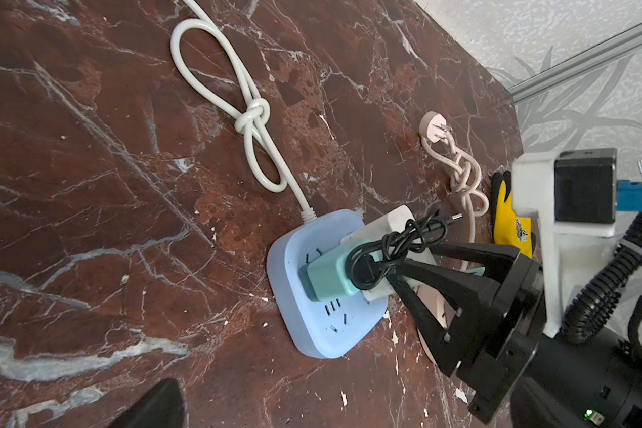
Determine the axial distance between the fingertips and the white charger block seen at (x=390, y=223). Answer in m. No need to be exact. 0.15 metres
how much further forward from the jaw tips to the teal plug seen at (x=328, y=278)
Answer in m. No need to be exact. 0.13 metres
How far must the arm move sideways so the gripper is aligned with the light blue power strip seen at (x=319, y=323) in m? No need to be exact. left 0.02 metres
Could you work out how far sideways the hand has to go to line up with the white charger block seen at (x=390, y=223) in m? No need to be exact. right 0.03 metres
What direction, left or right, puts the gripper in line with the teal plug seen at (x=328, y=278)? left
